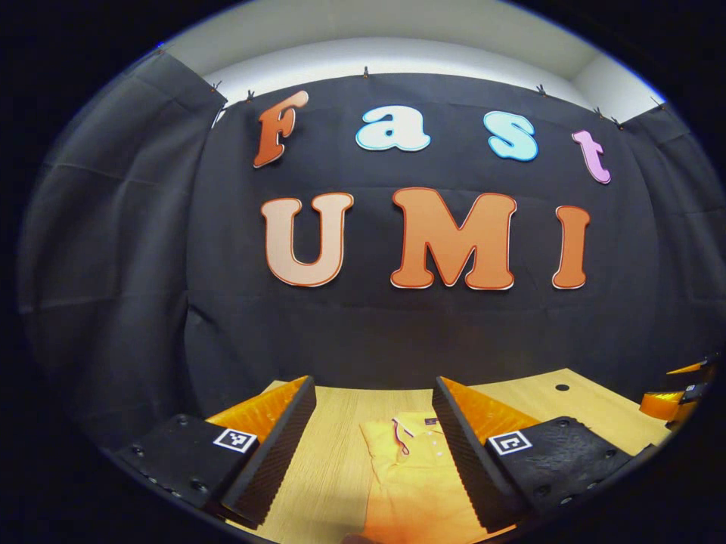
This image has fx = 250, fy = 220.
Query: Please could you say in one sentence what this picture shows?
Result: A two-fingered gripper is held over a wooden table with a yellow garment on it, in front of a black curtain decorated with colourful letters.
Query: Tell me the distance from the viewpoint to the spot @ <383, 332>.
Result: 27.7 inches
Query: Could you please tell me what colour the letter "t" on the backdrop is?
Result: Pinkish purple
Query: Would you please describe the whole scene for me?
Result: A wide fisheye view looks past two black and orange gripper fingers, each with a square marker near its base, towards a light wooden table with a yellow garment lying on it. Behind the table hangs a black cloth backdrop with large decorative letters spelling "Fast UMI". A white wall and ceiling can be seen above the cloth.
